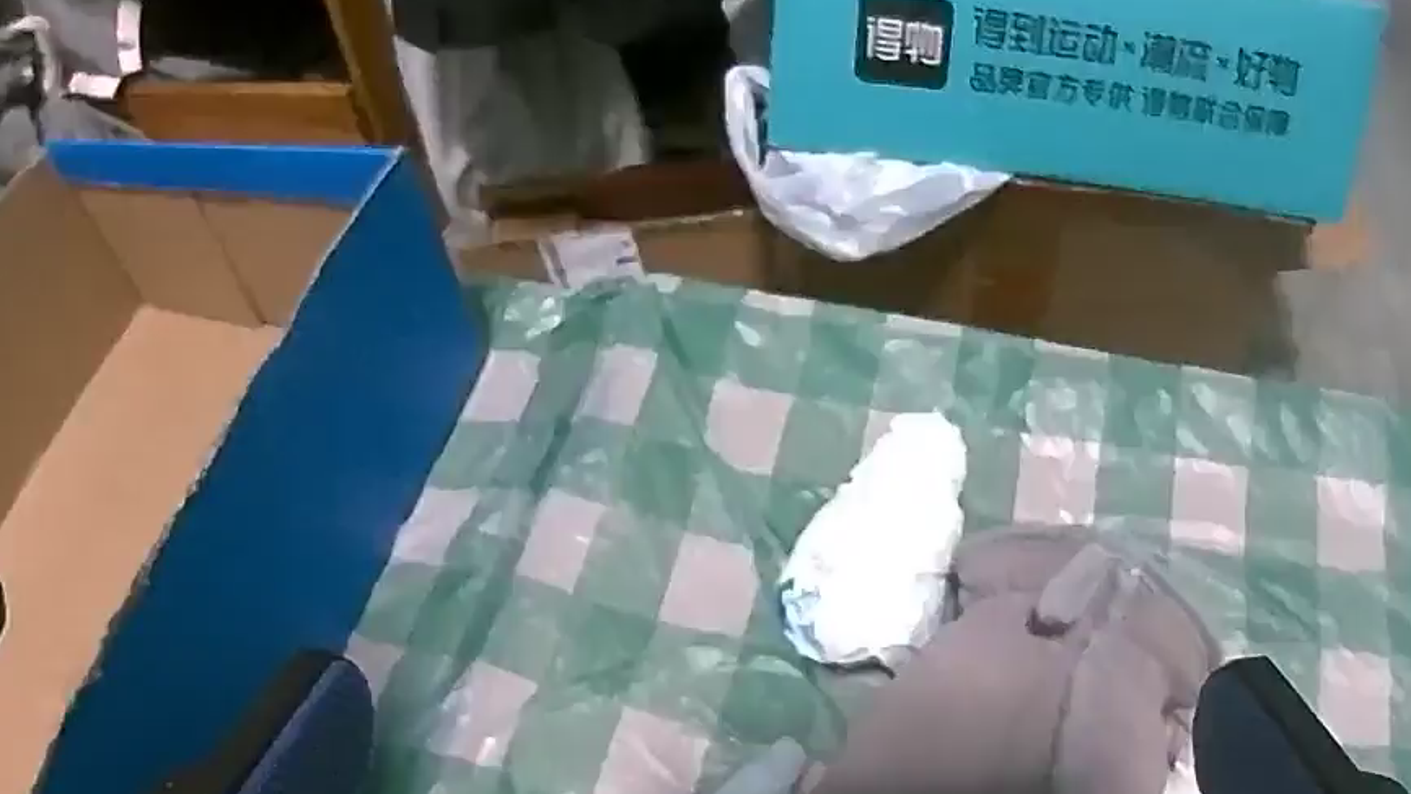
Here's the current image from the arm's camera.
> If the camera wanted to lean toward the teal carton at pixel [1015, 54], which way would it lean, left or right?
right
> If only a small saucer is free to put one down on, which would fit on it more easily, the white cloth at pixel [870, 563] or the teal carton at pixel [1015, 54]?
the white cloth
